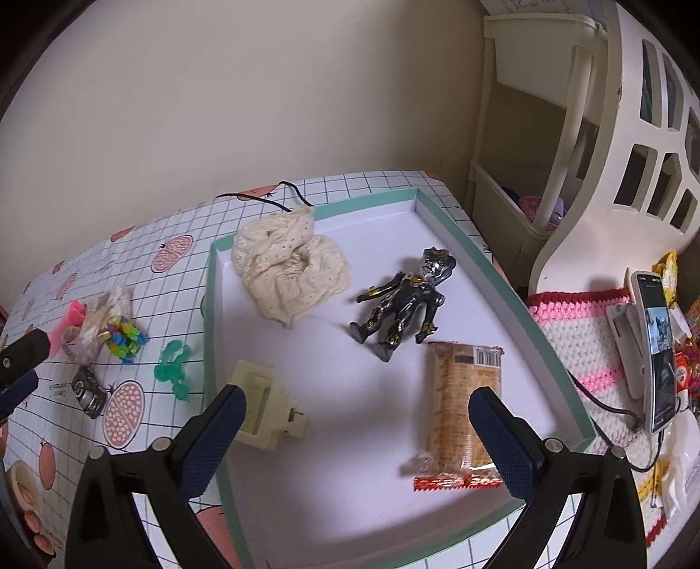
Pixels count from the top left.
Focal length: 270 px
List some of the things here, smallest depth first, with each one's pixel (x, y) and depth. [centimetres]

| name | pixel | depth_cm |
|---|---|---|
| packaged snack bar | [456, 458] | 12.1 |
| white tray | [341, 494] | 13.3 |
| cream plastic part | [271, 411] | 14.4 |
| black toy figurine | [404, 294] | 18.3 |
| colorful small toy | [173, 356] | 19.8 |
| cream fabric scrunchie | [288, 270] | 20.9 |

